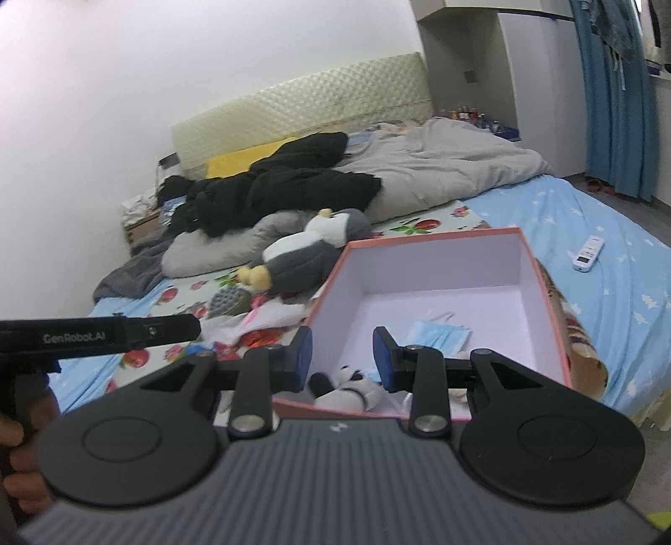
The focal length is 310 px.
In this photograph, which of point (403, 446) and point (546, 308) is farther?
point (546, 308)

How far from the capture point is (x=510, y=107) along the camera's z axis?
163.5 cm

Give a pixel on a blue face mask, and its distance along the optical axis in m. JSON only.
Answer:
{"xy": [441, 336], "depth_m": 0.461}

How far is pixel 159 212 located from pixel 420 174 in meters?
1.749

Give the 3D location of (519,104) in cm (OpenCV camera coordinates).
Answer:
(114.7, -100.5, 156.2)

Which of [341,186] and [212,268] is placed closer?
[341,186]

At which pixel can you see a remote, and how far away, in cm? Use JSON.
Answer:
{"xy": [589, 254], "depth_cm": 48.6}

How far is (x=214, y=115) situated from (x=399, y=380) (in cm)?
227.5

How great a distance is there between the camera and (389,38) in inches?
69.67

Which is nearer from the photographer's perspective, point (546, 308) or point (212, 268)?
point (546, 308)

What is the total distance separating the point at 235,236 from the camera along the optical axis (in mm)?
936

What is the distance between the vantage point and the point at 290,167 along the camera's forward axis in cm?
100.6

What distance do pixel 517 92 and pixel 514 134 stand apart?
287 mm

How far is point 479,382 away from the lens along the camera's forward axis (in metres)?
0.080

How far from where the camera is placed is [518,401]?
6.3 centimetres

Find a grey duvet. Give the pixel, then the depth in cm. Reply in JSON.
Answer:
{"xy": [441, 163], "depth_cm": 95.7}

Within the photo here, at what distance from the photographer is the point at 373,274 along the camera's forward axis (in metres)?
0.583

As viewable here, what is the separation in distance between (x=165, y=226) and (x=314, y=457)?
152.5 centimetres

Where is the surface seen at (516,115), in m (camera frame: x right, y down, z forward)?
(1.140, -0.945, 1.614)

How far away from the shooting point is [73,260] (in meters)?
1.300
